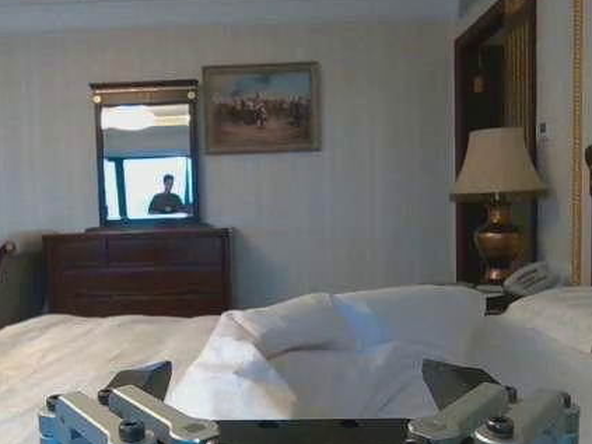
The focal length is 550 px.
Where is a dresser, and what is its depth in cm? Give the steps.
Location: (121, 272)
Endpoints: (48, 271), (230, 271)
Span in pixels = 230 − 48 = 182 px
Real span ≈ 112.5 cm
Distance = focal length × real span ÷ span in pixels = 550 × 112.5 ÷ 182 = 340.0 cm
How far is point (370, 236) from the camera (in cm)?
384.7
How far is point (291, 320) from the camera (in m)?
0.698
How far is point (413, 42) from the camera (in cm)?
376.7
